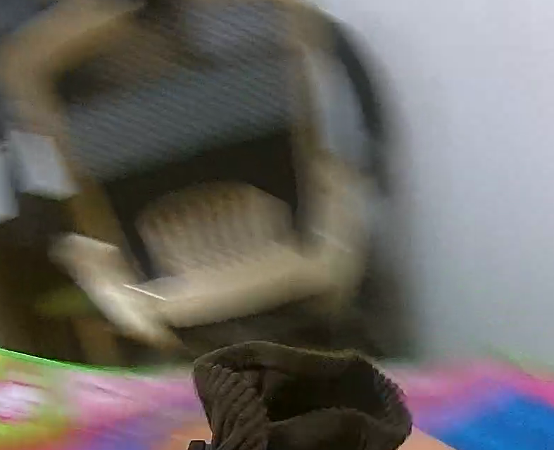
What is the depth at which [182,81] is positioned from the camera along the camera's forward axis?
0.764 metres

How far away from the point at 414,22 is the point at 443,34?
68 mm

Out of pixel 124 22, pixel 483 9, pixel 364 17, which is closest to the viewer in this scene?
pixel 483 9

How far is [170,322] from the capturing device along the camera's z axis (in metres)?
0.800

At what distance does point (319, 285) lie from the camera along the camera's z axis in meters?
0.835

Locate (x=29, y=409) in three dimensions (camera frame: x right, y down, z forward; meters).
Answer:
(-0.317, 0.226, 0.587)

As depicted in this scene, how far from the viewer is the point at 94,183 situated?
0.805 m

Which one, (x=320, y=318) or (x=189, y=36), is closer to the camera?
(x=189, y=36)

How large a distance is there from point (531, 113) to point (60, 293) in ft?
4.082

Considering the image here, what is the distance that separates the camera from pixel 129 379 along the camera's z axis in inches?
25.57

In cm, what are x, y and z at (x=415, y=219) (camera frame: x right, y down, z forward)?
(22.7, -1.4, 84.8)

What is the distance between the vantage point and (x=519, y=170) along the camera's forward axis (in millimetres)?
543

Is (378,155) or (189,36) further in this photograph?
(378,155)

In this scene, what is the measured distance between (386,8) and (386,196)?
0.330 m

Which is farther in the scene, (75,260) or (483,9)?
(75,260)

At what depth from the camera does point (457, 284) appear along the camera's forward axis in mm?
763

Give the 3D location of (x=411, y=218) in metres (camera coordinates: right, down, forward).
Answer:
(0.224, -0.015, 0.862)

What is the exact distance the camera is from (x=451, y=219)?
0.734 metres

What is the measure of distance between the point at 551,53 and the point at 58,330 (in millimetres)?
1326

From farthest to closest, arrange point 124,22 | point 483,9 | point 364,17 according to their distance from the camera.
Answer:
point 364,17 → point 124,22 → point 483,9

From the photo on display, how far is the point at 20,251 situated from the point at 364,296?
0.924 meters

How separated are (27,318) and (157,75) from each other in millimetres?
898

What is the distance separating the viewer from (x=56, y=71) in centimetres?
70.0
